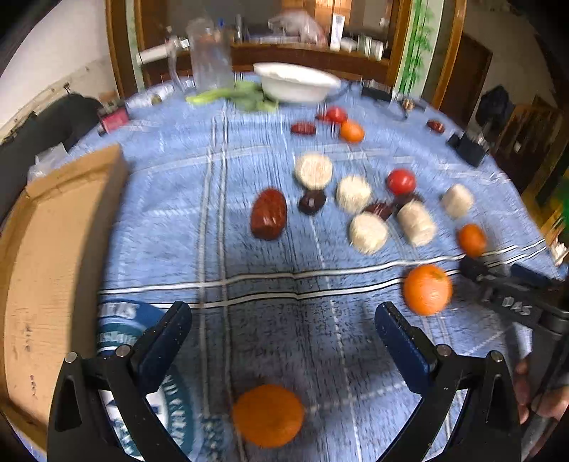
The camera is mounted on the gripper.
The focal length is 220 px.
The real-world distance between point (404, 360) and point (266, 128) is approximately 276 millimetres.
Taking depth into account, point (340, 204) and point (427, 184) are 132 millimetres apart.
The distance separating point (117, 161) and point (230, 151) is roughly 127 millimetres.
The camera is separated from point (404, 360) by 70 millimetres.
